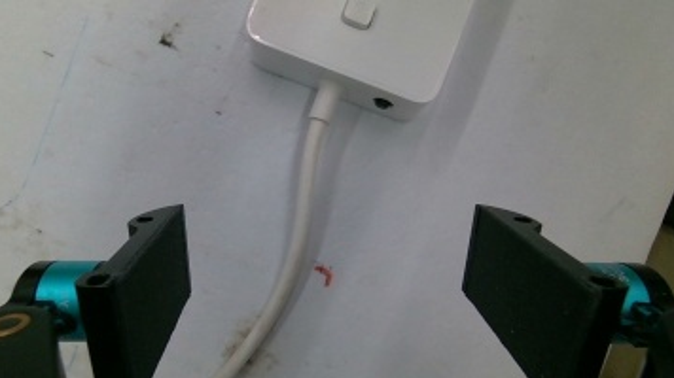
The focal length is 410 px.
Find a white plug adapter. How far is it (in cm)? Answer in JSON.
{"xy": [375, 44], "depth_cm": 16.9}
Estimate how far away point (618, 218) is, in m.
0.200
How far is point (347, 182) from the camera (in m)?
0.199
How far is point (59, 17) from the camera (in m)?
0.198
